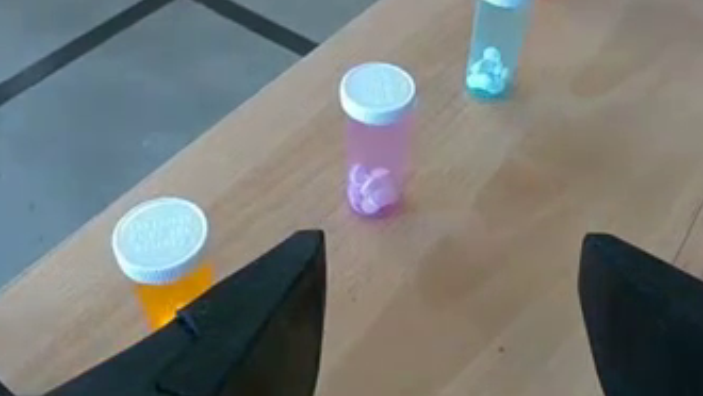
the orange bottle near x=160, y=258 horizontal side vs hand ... Left
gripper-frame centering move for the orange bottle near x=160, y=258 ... 7.7 cm to the left, 3.8 cm down
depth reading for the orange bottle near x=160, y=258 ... 18.9 cm
